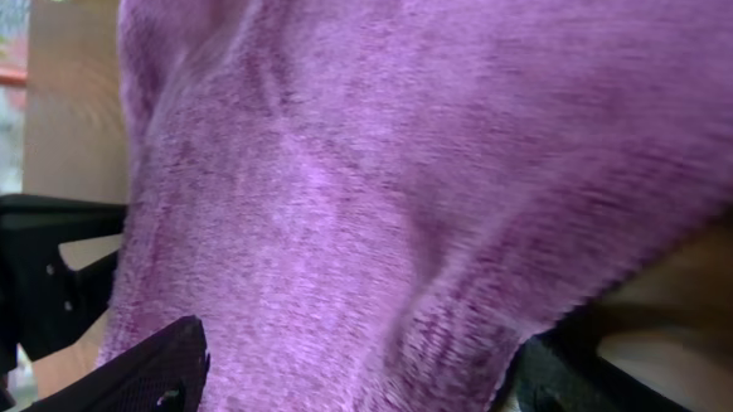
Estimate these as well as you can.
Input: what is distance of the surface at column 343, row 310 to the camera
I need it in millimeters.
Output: 132
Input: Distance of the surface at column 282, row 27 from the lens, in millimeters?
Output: 151
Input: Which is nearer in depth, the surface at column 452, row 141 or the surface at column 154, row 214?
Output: surface at column 452, row 141
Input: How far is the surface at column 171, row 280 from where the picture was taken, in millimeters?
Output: 184
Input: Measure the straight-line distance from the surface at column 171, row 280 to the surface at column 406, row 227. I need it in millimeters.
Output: 124
